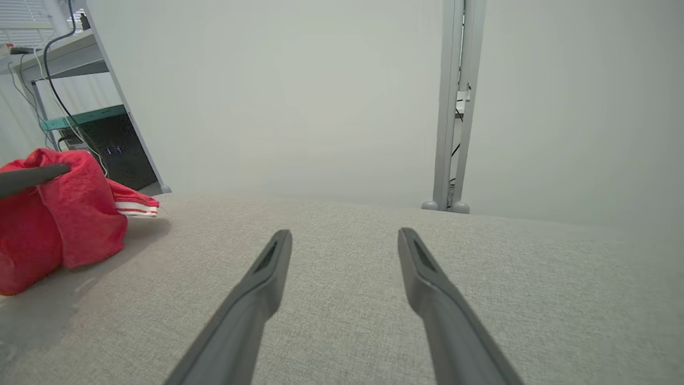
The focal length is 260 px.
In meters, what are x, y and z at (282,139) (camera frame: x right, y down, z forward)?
(-0.161, -0.200, 0.721)

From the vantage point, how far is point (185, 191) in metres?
0.98

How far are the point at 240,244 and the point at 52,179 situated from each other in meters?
0.20

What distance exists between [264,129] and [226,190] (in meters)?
0.28

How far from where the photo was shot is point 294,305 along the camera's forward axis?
230mm

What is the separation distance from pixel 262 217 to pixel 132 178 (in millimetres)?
1684

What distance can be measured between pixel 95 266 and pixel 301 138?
50.3 cm

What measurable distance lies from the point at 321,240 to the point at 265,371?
159 mm

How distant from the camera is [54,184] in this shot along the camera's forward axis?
0.863ft

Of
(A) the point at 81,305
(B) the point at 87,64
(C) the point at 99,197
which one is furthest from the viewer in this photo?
(B) the point at 87,64

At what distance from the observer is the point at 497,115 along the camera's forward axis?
528 mm

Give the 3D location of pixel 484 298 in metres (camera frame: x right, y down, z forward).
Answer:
(0.119, 0.071, 0.217)

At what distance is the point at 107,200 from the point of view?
30.8 cm

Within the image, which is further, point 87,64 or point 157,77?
point 87,64

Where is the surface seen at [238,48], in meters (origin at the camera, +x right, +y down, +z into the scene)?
(-0.254, -0.404, 0.642)

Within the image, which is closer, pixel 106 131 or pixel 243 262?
pixel 243 262

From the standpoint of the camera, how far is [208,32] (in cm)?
64.8

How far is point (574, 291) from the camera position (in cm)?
21.6

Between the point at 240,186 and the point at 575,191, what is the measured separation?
0.88 meters

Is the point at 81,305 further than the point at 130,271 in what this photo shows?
No

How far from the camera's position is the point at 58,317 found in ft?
0.83

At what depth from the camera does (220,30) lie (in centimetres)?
63.4

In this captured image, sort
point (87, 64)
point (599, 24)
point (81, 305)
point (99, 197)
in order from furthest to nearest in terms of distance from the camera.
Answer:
point (87, 64) > point (599, 24) > point (99, 197) > point (81, 305)
